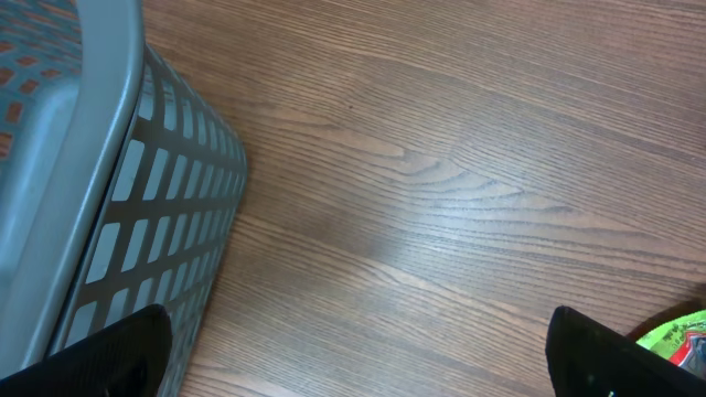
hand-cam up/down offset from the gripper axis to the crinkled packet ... Down by 8 inches
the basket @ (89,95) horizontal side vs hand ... Left
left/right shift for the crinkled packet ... Right by 13 inches
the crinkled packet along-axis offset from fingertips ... 8 inches
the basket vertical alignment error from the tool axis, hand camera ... Up by 2 inches
